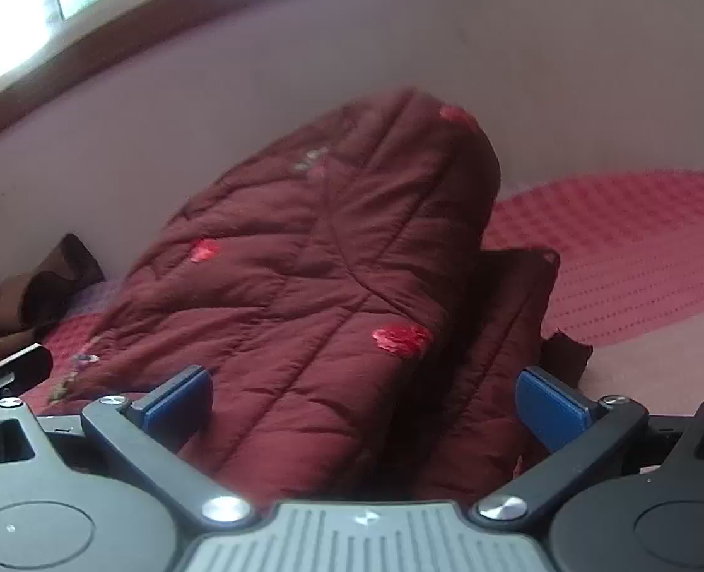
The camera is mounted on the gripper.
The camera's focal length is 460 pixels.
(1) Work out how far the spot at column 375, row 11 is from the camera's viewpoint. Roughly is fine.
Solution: ~20 in
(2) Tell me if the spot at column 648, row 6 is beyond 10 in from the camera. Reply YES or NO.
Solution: YES
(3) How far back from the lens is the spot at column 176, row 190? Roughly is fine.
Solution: ~26 in
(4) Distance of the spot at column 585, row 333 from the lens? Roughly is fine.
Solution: ~12 in
